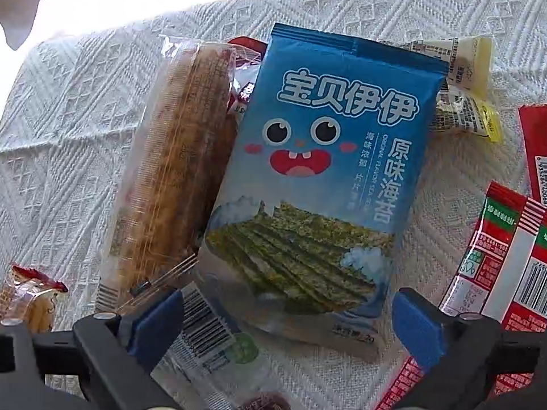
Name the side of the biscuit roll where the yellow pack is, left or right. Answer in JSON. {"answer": "right"}
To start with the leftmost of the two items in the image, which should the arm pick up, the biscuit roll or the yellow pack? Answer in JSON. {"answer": "the biscuit roll"}
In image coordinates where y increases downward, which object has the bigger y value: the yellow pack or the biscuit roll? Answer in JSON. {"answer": "the biscuit roll"}
